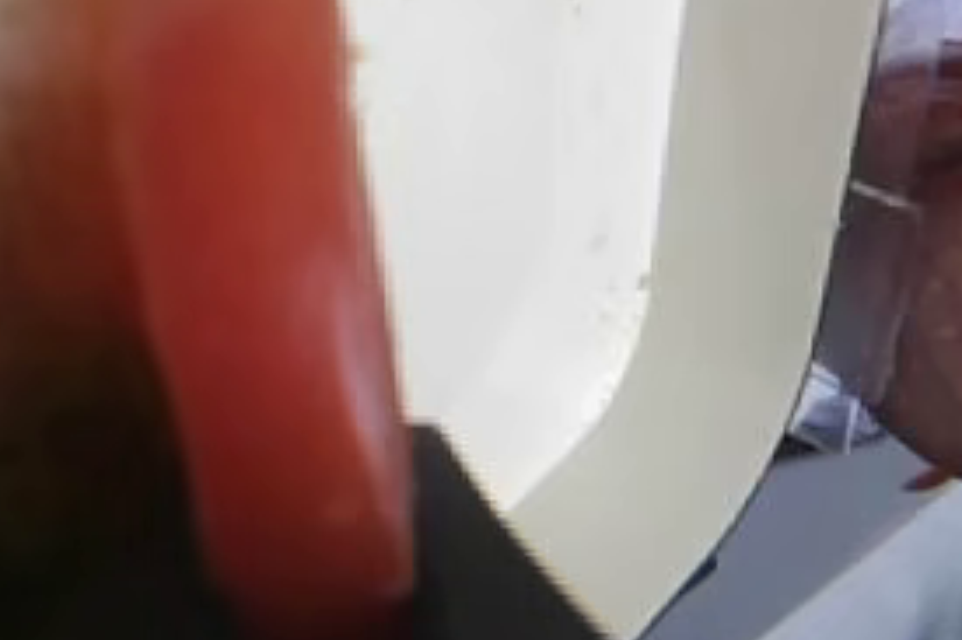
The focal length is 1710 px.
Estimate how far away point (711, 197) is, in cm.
25.0
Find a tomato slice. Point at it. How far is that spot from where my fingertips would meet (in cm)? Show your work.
Where the fingertips would meet: pixel (319, 543), depth ≈ 12.1 cm
Tomato slice: pixel (225, 47), depth ≈ 8.2 cm
Forward = object depth - fingertip depth = 8.2 - 12.1 = -3.9 cm
Right of the fingertips ≈ -0.5 cm
Down from the fingertips ≈ -3.3 cm
Straight-line distance = √(forward² + right² + down²) = √((-3.9)² + (-0.5)² + (-3.3)²) = 5.1 cm
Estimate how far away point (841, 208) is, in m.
0.24
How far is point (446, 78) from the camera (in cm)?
19.3
